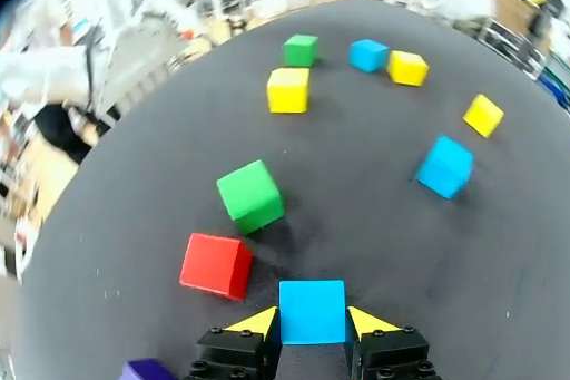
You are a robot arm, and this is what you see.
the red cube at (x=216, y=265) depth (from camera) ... 4in
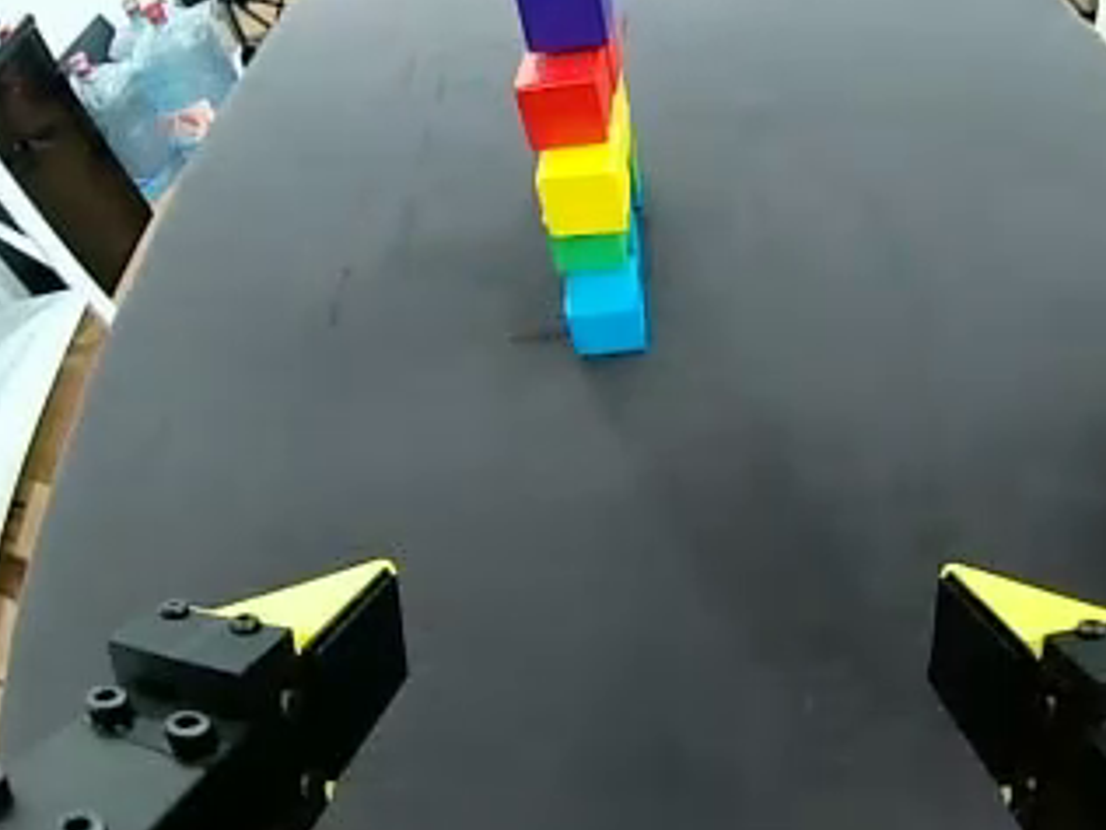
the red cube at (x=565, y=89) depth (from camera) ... 10in
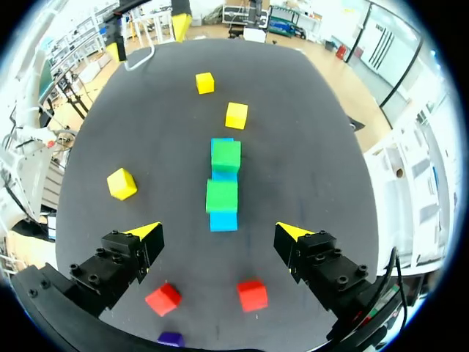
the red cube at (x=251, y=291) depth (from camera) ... 5in
